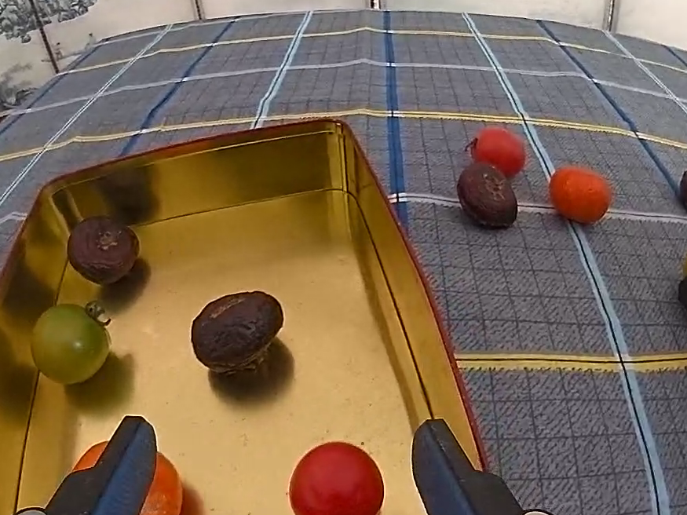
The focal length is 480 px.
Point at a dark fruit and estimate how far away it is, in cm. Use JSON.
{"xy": [233, 331], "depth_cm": 18.8}
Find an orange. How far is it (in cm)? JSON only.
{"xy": [582, 197], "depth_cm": 22.1}
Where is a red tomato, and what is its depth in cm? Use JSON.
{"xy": [338, 484], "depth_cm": 14.2}
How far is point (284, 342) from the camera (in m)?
0.21
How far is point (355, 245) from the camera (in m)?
0.25
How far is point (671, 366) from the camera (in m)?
0.17
